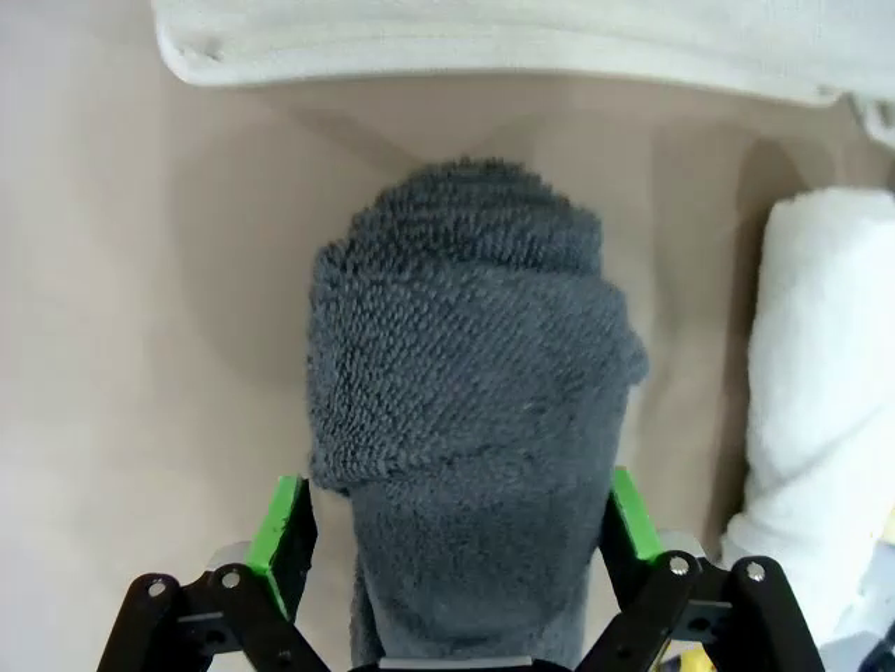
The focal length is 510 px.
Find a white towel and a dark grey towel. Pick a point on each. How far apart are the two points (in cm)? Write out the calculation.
White towel: at (821, 349), depth ≈ 14.5 cm
Dark grey towel: at (477, 357), depth ≈ 9.8 cm
Offset in the image plane ≈ 12.7 cm
Depth offset = 14.5 - 9.8 = 4.7 cm
Straight-line distance = √(offset in the image plane² + depth offset²) = √(12.7² + 4.7²) = 13.5 cm
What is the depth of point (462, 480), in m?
0.100
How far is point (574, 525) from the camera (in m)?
0.108
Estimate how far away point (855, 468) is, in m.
0.146
